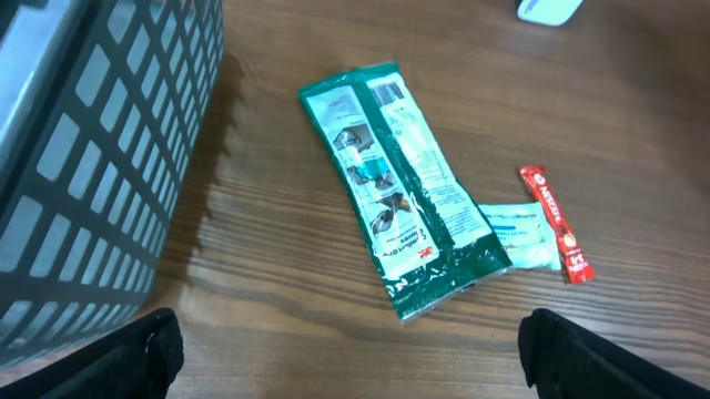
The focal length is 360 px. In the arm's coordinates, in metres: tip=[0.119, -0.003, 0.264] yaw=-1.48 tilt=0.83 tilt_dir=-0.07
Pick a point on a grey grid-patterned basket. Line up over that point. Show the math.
Grey grid-patterned basket: at (94, 184)
Going straight down, the gripper lands at: (305, 332)
Error right in the image ≈ -0.125 m
Error up in the image ≈ 0.073 m
Image right, in the arm's axes = (cos(yaw), sin(yaw)) = (cos(-1.48), sin(-1.48)) = (0.091, -0.996)
Image up, in the arm's axes = (-sin(yaw), cos(yaw)) = (0.996, 0.091)
Move = error right * image right + error up * image up = -0.125 * (0.091, -0.996) + 0.073 * (0.996, 0.091) = (0.061, 0.131) m
Target = tip + move = (0.119, -0.003) + (0.061, 0.131) = (0.180, 0.128) m
Length of the move = sqrt(0.061^2 + 0.131^2) = 0.145 m
Lined up already (within 0.02 m)? 0.145 >= 0.02, so no
